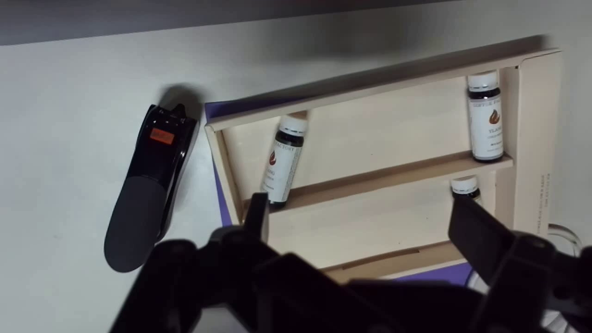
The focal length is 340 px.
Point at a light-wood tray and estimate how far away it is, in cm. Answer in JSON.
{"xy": [384, 134], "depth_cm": 30.2}
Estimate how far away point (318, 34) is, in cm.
26.9
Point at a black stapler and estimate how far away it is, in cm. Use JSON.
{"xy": [148, 189], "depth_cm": 23.5}
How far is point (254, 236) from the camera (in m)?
0.119
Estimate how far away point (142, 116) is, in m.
0.274
